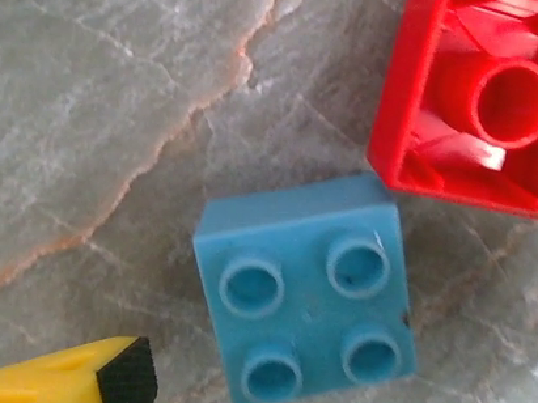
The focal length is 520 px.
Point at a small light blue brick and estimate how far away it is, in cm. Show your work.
Location: (303, 268)
Opposite edges: (287, 189), (327, 389)
Apparent span = √((327 − 287)² + (389 − 189)²) = 204 px
True span ≈ 3.4 cm
Depth = focal length × true span / apparent span = 520 × 3.4 / 204 = 8.7 cm
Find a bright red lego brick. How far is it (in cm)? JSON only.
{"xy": [532, 102], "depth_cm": 7.7}
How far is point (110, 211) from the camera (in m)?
0.093
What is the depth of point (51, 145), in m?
0.089
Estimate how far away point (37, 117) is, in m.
0.087
